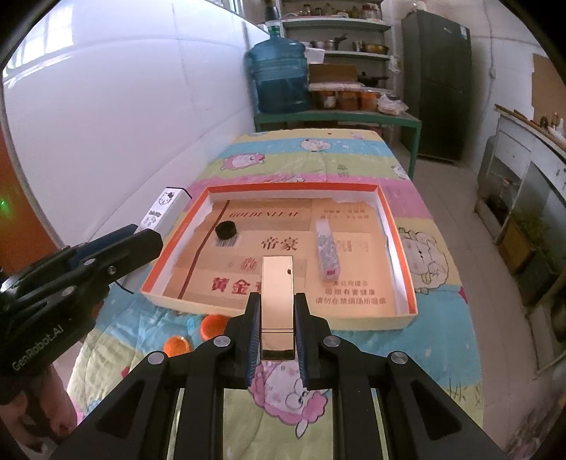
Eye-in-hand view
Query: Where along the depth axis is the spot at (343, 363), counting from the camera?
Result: 6.6 cm
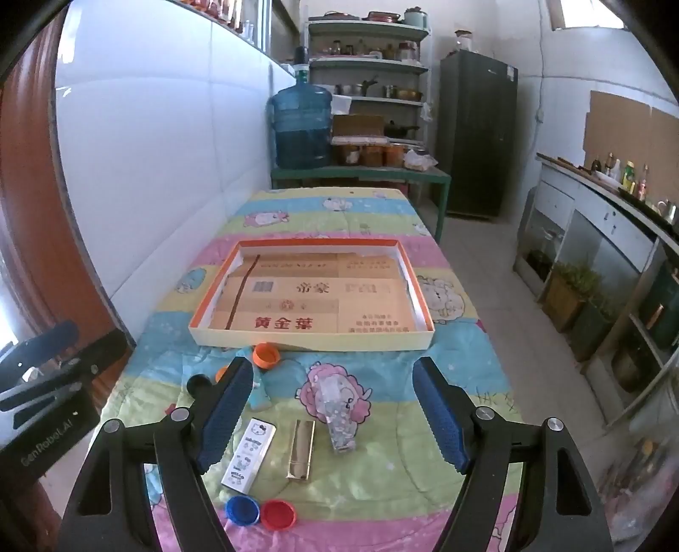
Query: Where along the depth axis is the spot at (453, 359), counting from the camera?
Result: 29.3 cm
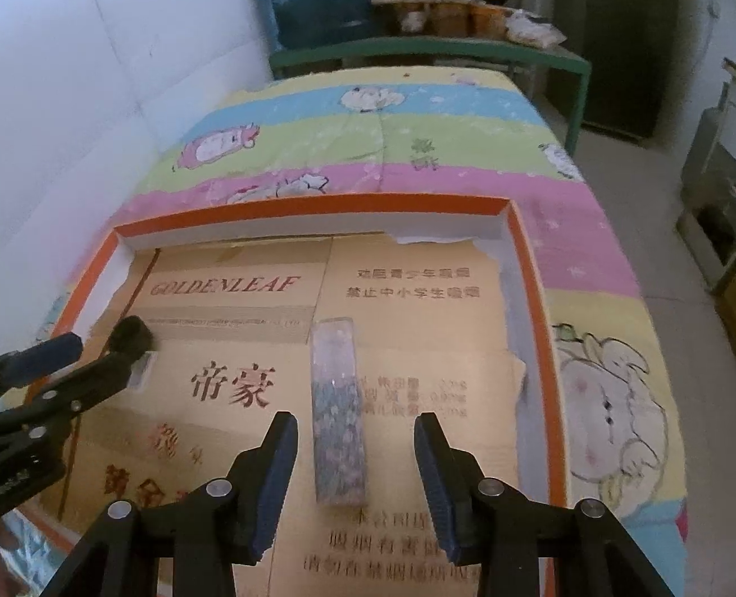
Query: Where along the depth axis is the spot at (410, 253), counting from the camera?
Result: 20.9 cm
